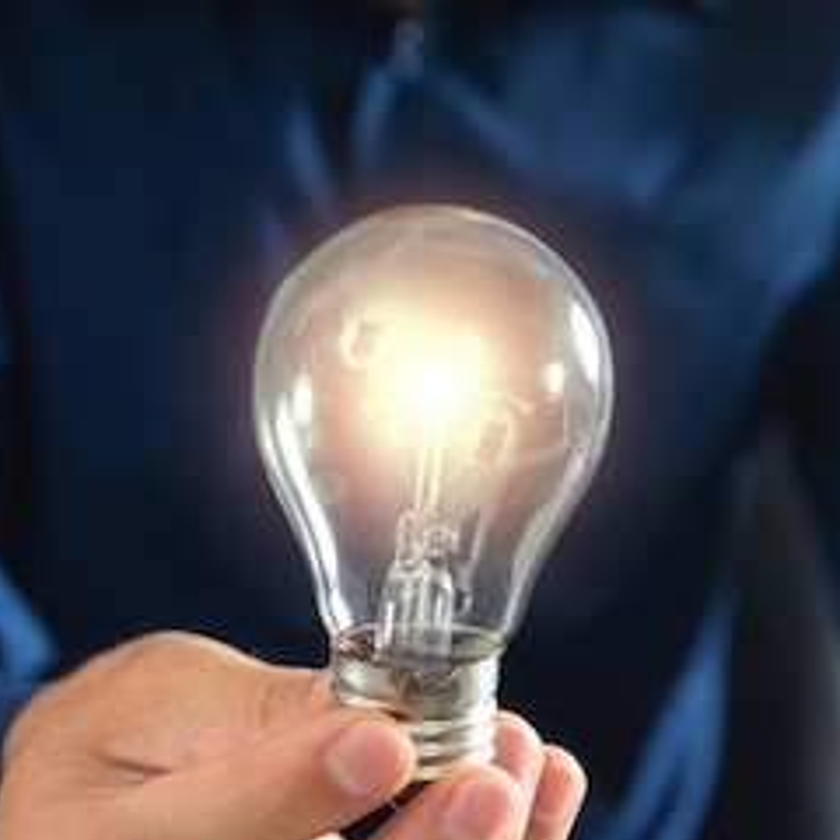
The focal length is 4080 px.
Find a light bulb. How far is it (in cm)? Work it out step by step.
Pixel: (428, 453)
Edge pixels: (421, 775), (435, 208)
Size in the image = √((435 − 421)² + (775 − 208)²) = 567 px
Actual size ≈ 9.7 cm
Depth = focal length × actual size / size in the image = 4080 × 9.7 / 567 = 69.8 cm
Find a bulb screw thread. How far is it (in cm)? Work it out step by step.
Pixel: (425, 701)
Edge pixels: (334, 656), (491, 736)
Size in the image = √((491 − 334)² + (736 − 656)²) = 176 px
Actual size ≈ 2.9 cm
Depth = focal length × actual size / size in the image = 4080 × 2.9 / 176 = 67.2 cm
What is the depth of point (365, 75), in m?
1.112
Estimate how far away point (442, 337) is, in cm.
69.2
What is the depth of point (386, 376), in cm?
69.5
